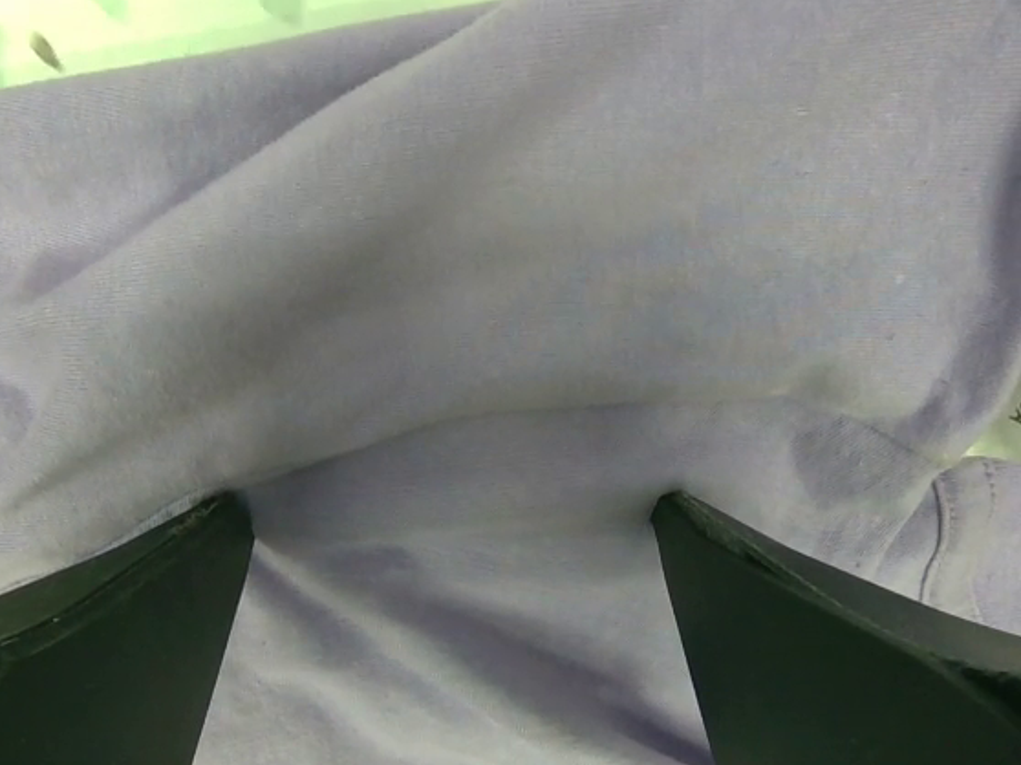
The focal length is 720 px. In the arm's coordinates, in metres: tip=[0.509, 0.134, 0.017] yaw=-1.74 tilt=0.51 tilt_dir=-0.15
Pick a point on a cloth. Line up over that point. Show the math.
Cloth: pixel (452, 286)
Spot straight below the gripper: (447, 507)
Error right in the image ≈ 0.001 m
Error up in the image ≈ 0.046 m
Image right, in the arm's axes = (cos(yaw), sin(yaw)) = (cos(-1.74), sin(-1.74)) = (-0.168, -0.986)
Image up, in the arm's axes = (-sin(yaw), cos(yaw)) = (0.986, -0.168)
Move = error right × image right + error up × image up = 0.001 × (-0.168, -0.986) + 0.046 × (0.986, -0.168) = (0.045, -0.009) m
Target = tip + move = (0.509, 0.134) + (0.045, -0.009) = (0.554, 0.125) m
Length of the move = √(0.045² + (-0.009)²) = 0.046 m
Lined up before the move (within 0.02 m)? 0.046 ≥ 0.02, so no
